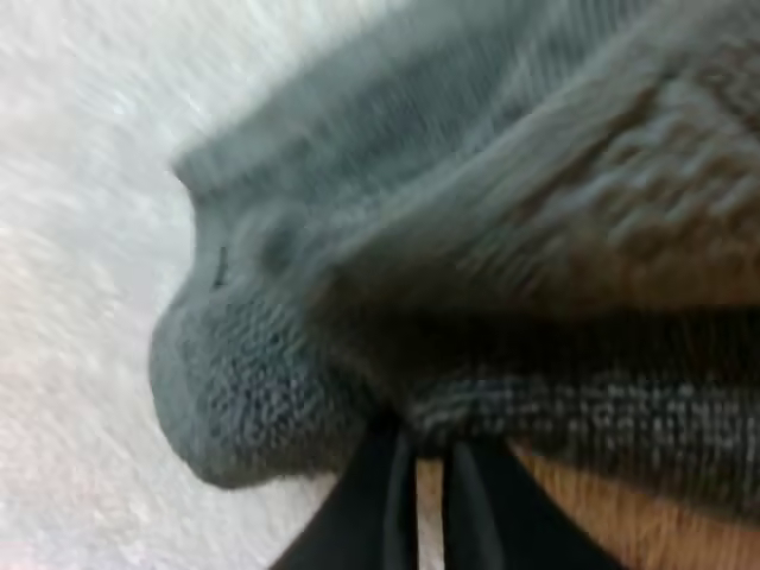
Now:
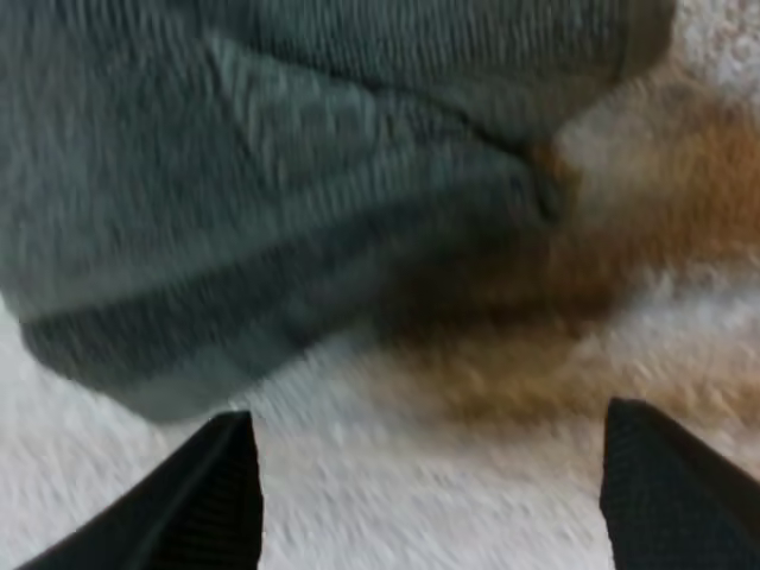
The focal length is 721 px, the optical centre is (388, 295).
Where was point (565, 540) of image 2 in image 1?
out of view
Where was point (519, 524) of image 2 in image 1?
out of view
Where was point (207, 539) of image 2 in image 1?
on the gripper
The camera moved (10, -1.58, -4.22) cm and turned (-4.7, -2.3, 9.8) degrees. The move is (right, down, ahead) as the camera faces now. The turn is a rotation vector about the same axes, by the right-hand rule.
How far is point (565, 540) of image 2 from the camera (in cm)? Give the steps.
Same point in image 1: out of view, so can't triangulate
Estimated depth: about 18.6 cm
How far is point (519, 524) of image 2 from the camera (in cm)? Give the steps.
Same point in image 1: out of view, so can't triangulate
Estimated depth: about 19.1 cm
